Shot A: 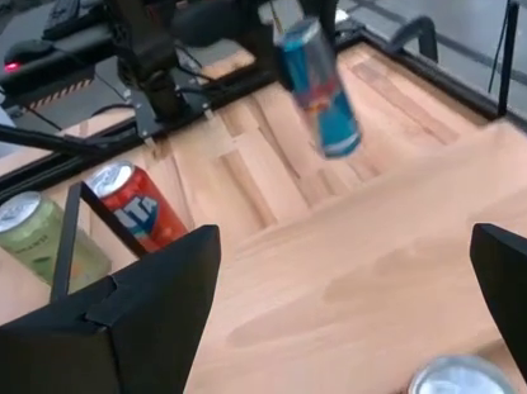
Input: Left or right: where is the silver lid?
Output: Left.
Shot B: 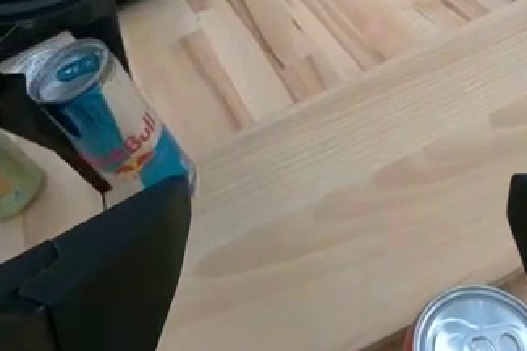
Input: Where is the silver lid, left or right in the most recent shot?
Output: Left.
